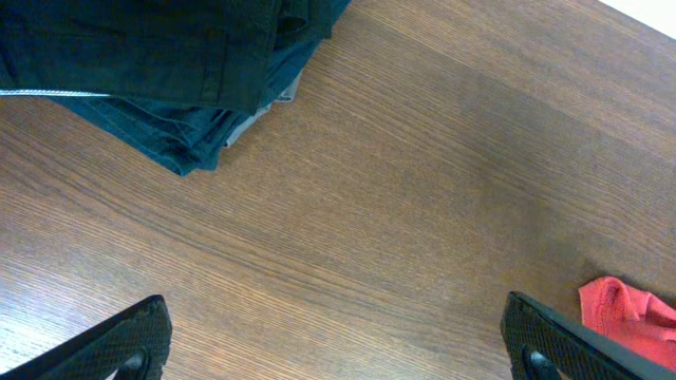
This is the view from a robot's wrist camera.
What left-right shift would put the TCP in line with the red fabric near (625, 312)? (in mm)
Close to 278 mm to the right.
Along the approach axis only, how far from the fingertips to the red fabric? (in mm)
I'd say 173 mm.
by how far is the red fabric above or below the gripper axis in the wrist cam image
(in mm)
About 178 mm down.
